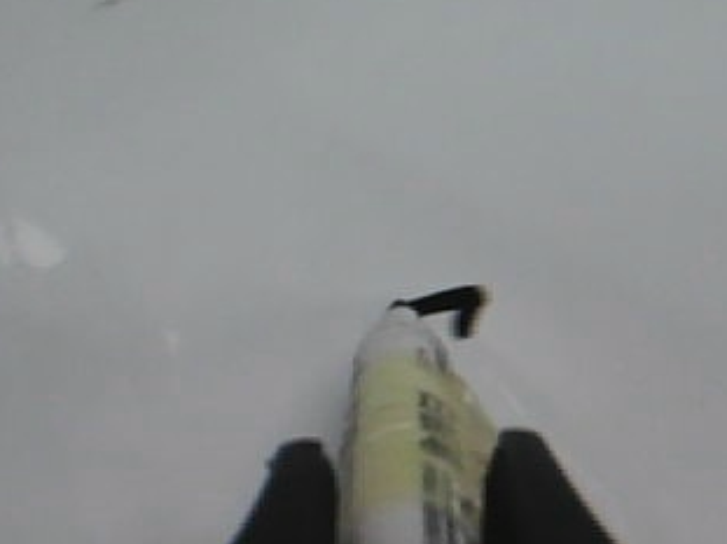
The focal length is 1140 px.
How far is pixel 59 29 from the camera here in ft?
0.803

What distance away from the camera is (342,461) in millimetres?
116

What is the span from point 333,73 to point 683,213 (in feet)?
0.239

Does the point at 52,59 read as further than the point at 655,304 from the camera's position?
Yes

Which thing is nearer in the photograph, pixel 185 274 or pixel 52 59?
pixel 185 274

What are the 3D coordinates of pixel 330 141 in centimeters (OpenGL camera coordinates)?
(-0.6, 2.5, -21.9)

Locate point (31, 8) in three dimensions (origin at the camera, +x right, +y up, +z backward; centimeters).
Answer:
(-7.1, 5.7, -24.8)

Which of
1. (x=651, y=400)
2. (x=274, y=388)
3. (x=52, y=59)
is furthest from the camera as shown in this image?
(x=52, y=59)

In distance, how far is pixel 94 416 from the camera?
8.73 inches

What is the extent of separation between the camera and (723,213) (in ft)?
0.633

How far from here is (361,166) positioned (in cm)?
21.6

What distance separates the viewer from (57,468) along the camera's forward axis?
222mm

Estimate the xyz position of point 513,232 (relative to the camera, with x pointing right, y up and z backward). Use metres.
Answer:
(0.027, 0.007, -0.204)

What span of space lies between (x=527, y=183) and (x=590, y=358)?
34mm

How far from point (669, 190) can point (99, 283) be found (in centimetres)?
11.1

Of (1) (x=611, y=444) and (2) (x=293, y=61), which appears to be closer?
(1) (x=611, y=444)

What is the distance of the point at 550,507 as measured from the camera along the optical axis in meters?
0.098

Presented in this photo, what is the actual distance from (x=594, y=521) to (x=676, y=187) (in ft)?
0.372

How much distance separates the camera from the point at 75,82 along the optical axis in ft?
0.788

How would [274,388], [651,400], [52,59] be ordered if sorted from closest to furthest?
1. [651,400]
2. [274,388]
3. [52,59]

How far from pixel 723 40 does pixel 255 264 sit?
95mm

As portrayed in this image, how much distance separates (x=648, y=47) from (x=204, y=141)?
0.288 feet

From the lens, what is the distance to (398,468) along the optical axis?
10.8 centimetres
